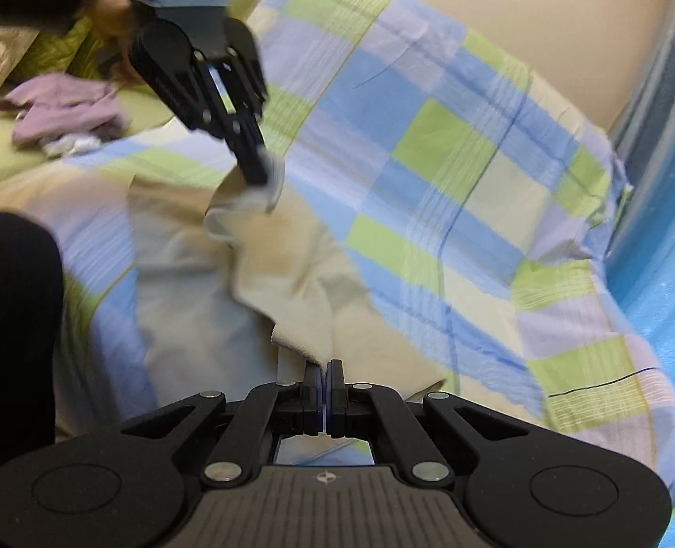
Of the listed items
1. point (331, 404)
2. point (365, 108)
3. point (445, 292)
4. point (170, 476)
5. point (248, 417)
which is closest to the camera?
point (170, 476)

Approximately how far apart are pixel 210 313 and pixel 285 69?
0.536m

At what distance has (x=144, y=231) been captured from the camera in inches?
12.14

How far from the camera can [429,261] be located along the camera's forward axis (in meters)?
0.605

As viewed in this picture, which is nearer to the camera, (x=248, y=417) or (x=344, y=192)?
(x=248, y=417)

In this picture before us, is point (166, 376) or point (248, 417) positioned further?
point (166, 376)

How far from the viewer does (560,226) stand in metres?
0.632

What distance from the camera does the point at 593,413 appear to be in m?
0.348

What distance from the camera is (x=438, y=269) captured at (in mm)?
596

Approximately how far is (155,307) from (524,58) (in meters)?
1.095

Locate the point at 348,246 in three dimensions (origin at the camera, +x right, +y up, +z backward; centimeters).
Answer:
(1.5, 3.8, -49.5)

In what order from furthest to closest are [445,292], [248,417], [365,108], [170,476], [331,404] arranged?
1. [365,108]
2. [445,292]
3. [331,404]
4. [248,417]
5. [170,476]

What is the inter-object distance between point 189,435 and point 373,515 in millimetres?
41

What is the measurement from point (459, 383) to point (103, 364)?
1.172ft

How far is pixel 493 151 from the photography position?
0.630 metres

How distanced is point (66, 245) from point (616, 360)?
0.687 meters

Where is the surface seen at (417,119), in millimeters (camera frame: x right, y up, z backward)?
(155, 300, -622)

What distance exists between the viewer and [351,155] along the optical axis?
642 millimetres

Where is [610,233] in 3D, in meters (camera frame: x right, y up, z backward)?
(0.630, 0.101, -0.627)

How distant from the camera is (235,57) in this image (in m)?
0.242

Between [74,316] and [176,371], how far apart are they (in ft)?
0.382

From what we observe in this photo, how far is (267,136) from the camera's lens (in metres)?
0.630
